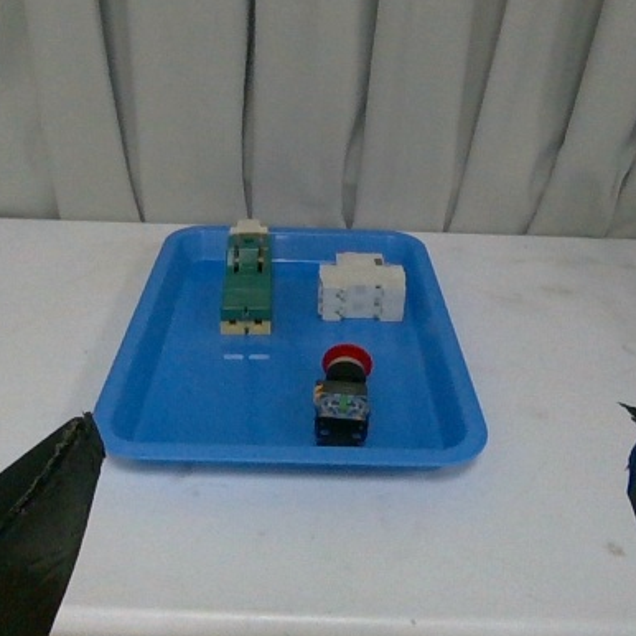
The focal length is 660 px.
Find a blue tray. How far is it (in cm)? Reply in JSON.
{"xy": [193, 394], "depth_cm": 50.5}
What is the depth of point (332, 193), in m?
0.717
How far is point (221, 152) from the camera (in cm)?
69.4
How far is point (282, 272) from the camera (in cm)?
66.5
